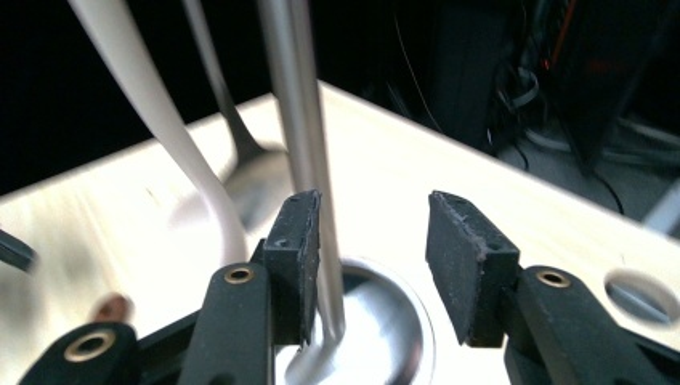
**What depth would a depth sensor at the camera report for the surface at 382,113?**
Maybe 52.8 centimetres.

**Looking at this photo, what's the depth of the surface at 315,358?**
It's about 24.8 centimetres away.

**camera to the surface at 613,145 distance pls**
Approximately 158.5 centimetres.

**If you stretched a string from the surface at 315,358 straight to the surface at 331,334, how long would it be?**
I'd say 2.0 centimetres.

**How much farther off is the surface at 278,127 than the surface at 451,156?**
The surface at 278,127 sits 8.8 centimetres further back.

